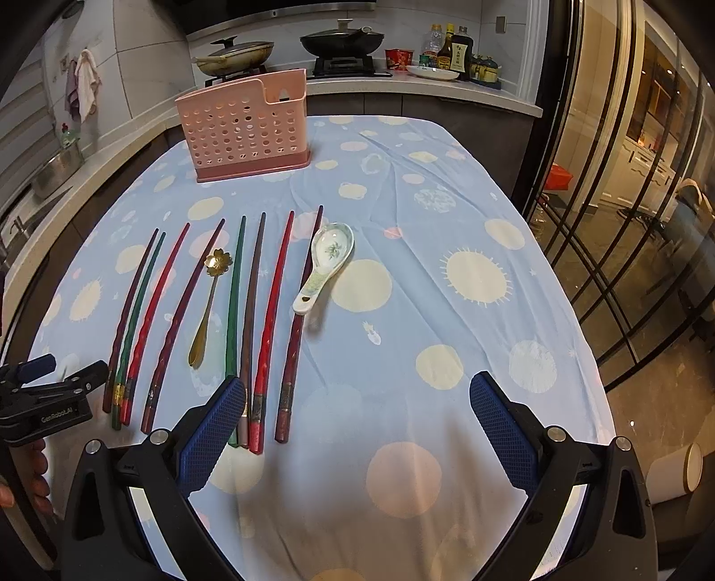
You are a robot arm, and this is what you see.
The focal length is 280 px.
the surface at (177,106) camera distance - 251mm
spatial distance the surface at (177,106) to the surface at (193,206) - 158mm
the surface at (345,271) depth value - 237mm
